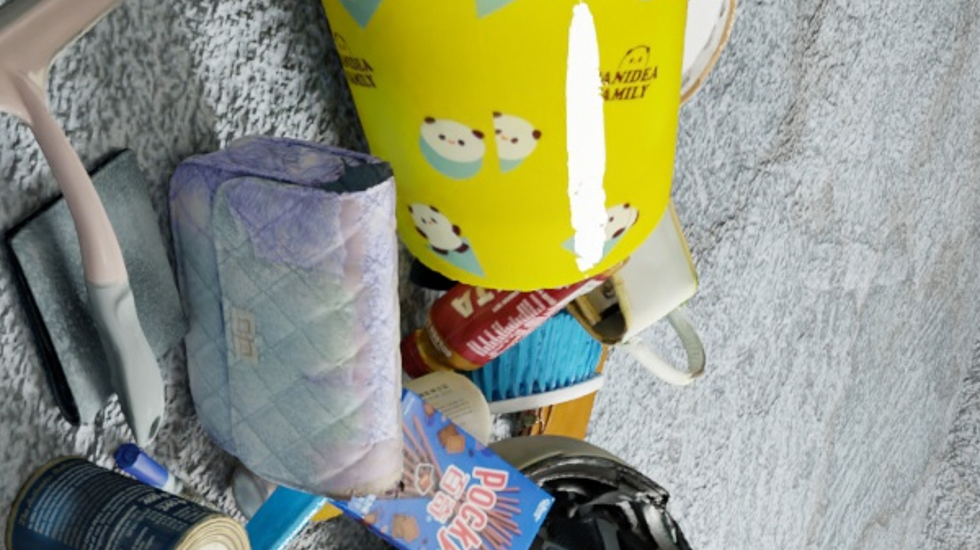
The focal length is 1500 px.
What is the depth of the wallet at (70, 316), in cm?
79.0
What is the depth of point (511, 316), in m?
0.992
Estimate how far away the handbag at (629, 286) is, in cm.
117.1
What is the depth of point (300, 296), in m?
0.800
